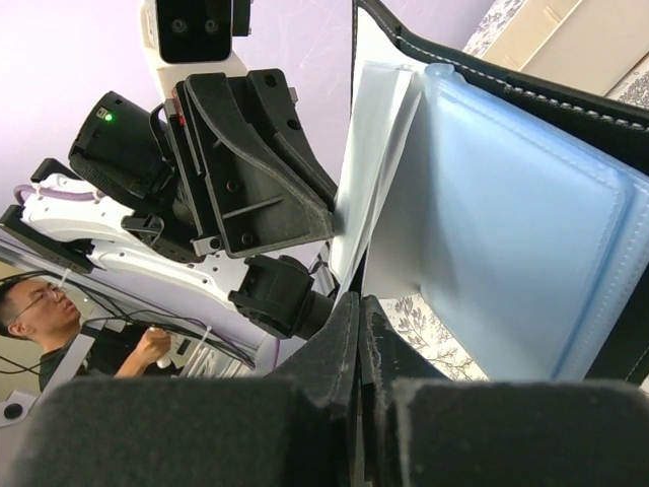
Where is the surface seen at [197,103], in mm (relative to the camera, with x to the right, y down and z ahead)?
(-63, -70, 226)

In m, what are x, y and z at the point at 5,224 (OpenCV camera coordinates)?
(-0.333, -0.019, 0.487)

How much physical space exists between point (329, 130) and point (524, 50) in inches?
16.31

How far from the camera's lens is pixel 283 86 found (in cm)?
25.8

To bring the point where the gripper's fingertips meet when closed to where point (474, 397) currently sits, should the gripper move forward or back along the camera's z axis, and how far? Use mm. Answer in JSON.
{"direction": "back", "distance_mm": 117}

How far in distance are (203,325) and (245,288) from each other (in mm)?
411

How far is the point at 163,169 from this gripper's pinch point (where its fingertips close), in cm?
22.0

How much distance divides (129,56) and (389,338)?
758 millimetres

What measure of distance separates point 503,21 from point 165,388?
74.9 cm

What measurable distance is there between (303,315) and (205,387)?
20.43 inches

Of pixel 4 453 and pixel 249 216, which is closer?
pixel 249 216

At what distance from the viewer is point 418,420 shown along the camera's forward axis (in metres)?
0.031

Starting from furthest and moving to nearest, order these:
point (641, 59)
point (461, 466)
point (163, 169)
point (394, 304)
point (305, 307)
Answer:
point (305, 307)
point (394, 304)
point (641, 59)
point (163, 169)
point (461, 466)

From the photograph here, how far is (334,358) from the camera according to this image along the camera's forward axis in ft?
0.287

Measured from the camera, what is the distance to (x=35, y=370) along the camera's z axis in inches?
31.21

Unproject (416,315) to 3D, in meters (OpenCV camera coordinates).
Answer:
(0.098, 0.076, 0.460)

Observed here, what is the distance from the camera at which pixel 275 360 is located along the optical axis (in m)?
0.770

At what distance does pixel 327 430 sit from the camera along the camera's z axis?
4.6 centimetres

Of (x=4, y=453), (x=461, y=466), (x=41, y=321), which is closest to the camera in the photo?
(x=461, y=466)

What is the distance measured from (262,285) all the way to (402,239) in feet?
1.250

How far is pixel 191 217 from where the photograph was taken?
1.143 feet

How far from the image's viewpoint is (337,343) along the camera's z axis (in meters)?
0.097

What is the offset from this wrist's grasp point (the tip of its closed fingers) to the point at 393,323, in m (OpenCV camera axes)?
(0.067, 0.071, 0.345)

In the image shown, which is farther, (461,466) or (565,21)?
(565,21)

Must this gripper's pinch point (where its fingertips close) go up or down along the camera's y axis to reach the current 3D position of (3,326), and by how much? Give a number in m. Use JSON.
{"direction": "down", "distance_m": 0.130}

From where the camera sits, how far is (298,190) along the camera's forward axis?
19.5cm

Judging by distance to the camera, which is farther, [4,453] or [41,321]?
[41,321]
